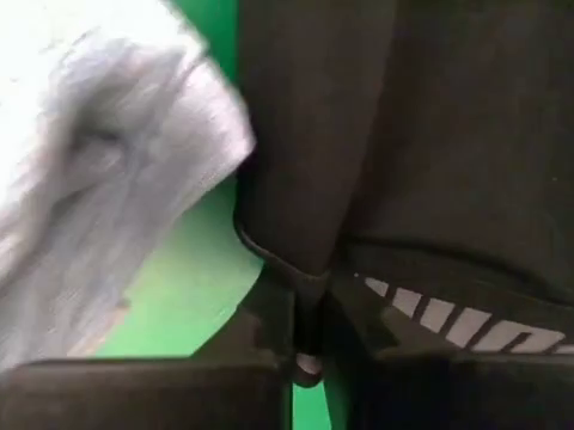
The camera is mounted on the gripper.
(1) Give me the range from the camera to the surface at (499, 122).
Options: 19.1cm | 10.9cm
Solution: 10.9cm
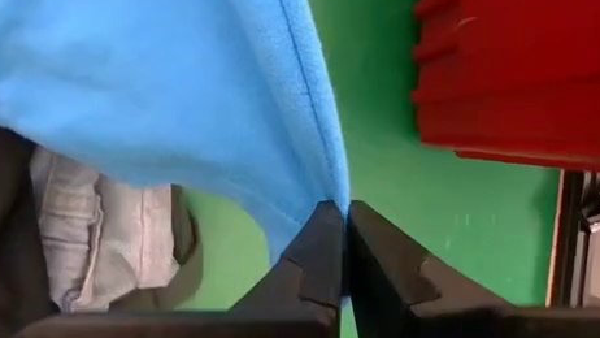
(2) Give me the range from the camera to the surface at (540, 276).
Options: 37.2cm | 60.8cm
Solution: 37.2cm
